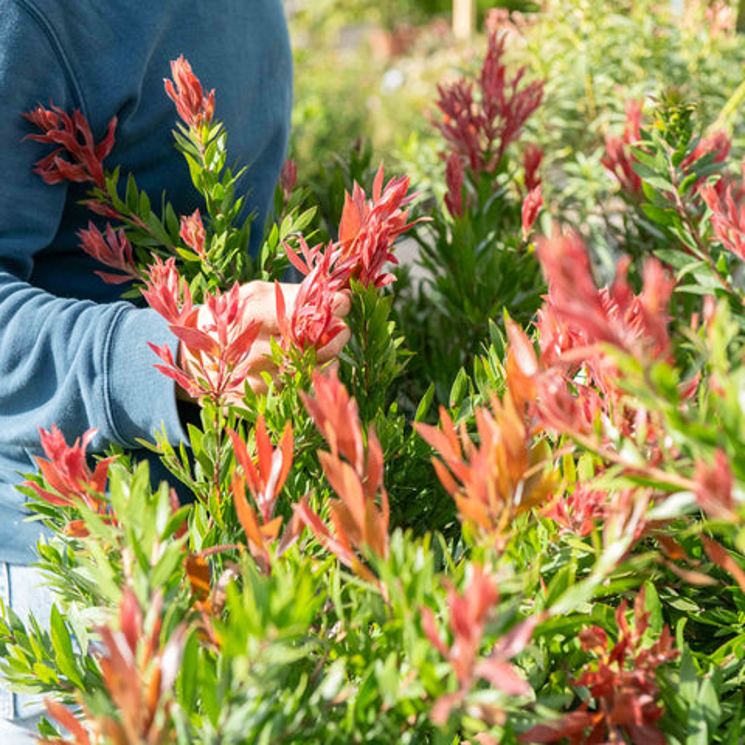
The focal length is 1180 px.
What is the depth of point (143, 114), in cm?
108.8
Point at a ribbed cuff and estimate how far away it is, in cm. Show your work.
Position in the image: (140, 379)
Edges: (134, 308), (148, 440)
Apparent span = √((148 - 134)² + (440 - 308)²) = 133 px
True span ≈ 10.0 cm
Distance from the camera = focal length × true span / apparent span = 1180 × 10.0 / 133 = 88.7 cm
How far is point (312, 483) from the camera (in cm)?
83.8
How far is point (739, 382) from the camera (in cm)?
59.2
